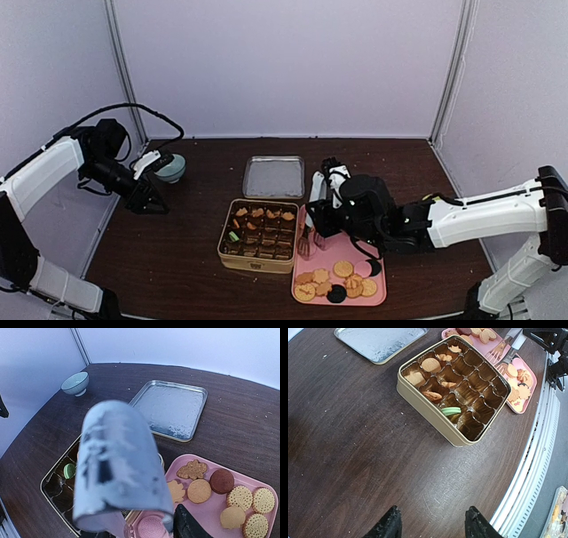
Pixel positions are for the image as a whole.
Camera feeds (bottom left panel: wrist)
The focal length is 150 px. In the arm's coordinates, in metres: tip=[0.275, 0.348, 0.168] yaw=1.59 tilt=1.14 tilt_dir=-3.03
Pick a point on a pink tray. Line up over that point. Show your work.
Pink tray: pixel (251, 479)
Where the gripper would land: (164, 526)
Gap right in the image ≈ 0.165 m
Gap up in the image ≈ 0.050 m
Image right, in the arm's axes = (cos(yaw), sin(yaw)) = (cos(1.59), sin(1.59)) = (-0.019, 1.000)
Image up, in the arm's axes = (-sin(yaw), cos(yaw)) = (-1.000, -0.019)
Move = gap right × image right + gap up × image up = 0.165 × (-0.019, 1.000) + 0.050 × (-1.000, -0.019) = (-0.053, 0.164) m
Target = tip + move = (0.275, 0.348) + (-0.053, 0.164) = (0.222, 0.512) m
Distance to move = √((-0.053)² + 0.164²) = 0.172 m
Lined up before moving (within 0.02 m)? 0.172 ≥ 0.02, so no
